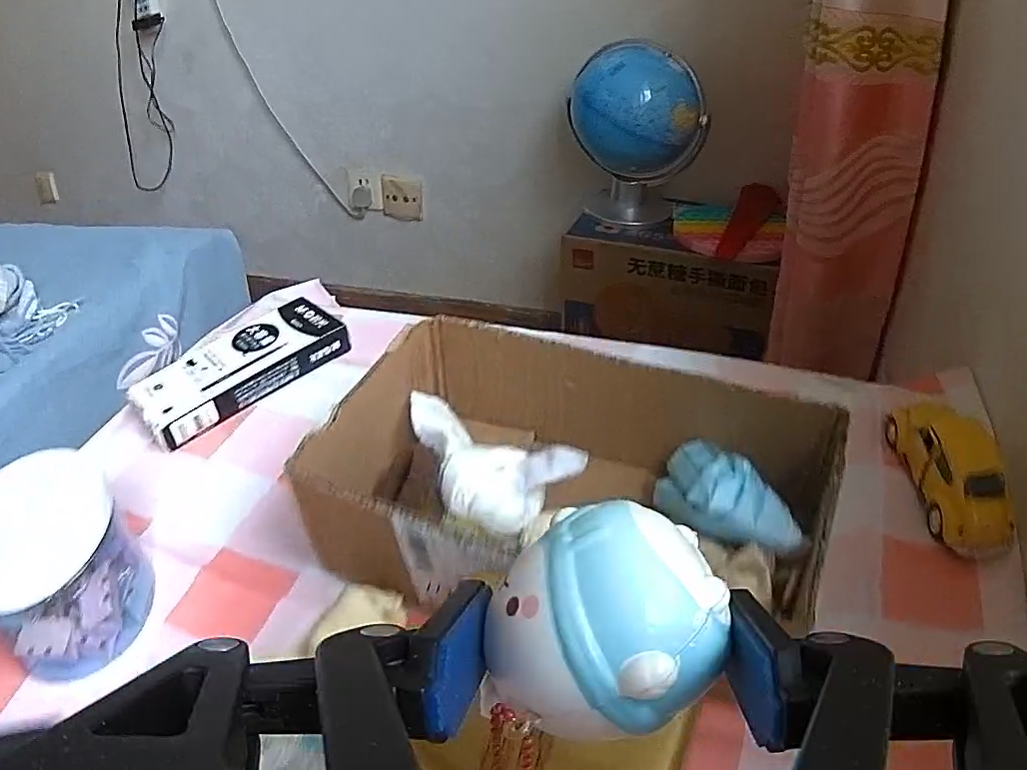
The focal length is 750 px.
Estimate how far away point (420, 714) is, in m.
0.09
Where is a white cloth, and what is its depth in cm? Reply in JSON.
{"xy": [490, 479], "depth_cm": 35.0}
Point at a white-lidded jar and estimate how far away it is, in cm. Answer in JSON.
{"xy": [50, 569], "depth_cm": 25.5}
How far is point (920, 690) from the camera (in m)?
0.09
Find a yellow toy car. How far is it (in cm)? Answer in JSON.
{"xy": [959, 479], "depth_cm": 36.3}
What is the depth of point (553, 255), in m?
1.38
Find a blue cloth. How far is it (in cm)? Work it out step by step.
Pixel: (729, 499)
Edges: (717, 542), (755, 466)
Apparent size = sqrt((755 - 717)**2 + (542 - 466)**2) = 85 px
Physical size ~ 3.6 cm
Depth = focal length * physical size / apparent size = 750 * 3.6 / 85 = 31.8 cm
